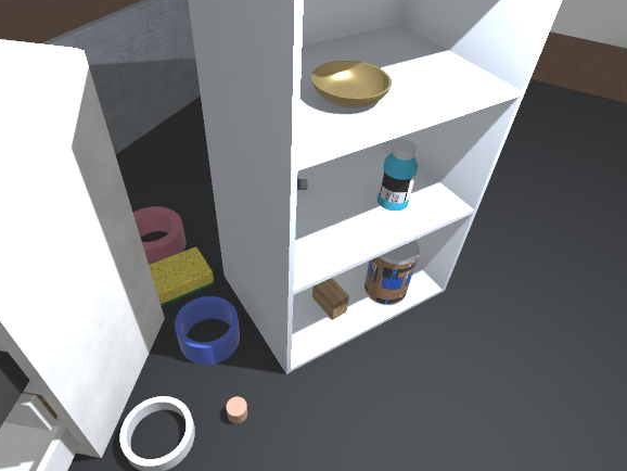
distance from camera to the can near 392,274?
A) 117 cm
B) 73 cm
-> B
distance from camera to the point at 356,292?
A) 56 cm
B) 117 cm
C) 81 cm
D) 169 cm
-> C
distance from camera to the sponge near 180,276?
A) 78 cm
B) 159 cm
C) 111 cm
D) 54 cm
-> A
distance from camera to the point at 126,449?
A) 59 cm
B) 23 cm
C) 15 cm
D) 37 cm
-> A
distance from camera to the bowl near 350,83?
A) 54 cm
B) 25 cm
-> A
distance from camera to the point at 431,371?
A) 37 cm
B) 72 cm
C) 19 cm
D) 137 cm
-> B
